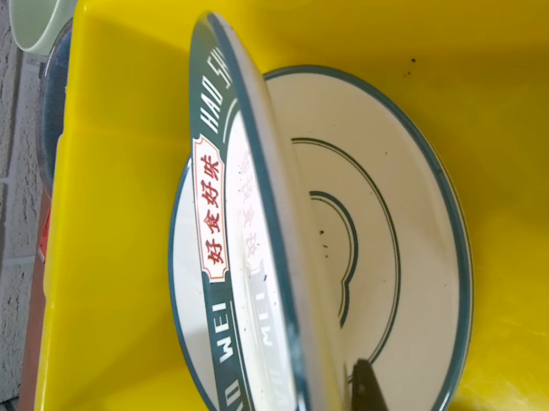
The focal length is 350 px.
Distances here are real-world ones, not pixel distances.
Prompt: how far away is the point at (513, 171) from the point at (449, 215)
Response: ~3.8 cm.

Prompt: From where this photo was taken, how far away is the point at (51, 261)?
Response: ~23.3 cm.

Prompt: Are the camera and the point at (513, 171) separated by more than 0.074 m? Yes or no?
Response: Yes.

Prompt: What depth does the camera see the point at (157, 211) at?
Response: ~26.2 cm.

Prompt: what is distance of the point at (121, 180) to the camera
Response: ~24.3 cm.

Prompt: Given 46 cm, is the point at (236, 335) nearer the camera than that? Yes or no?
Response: Yes.

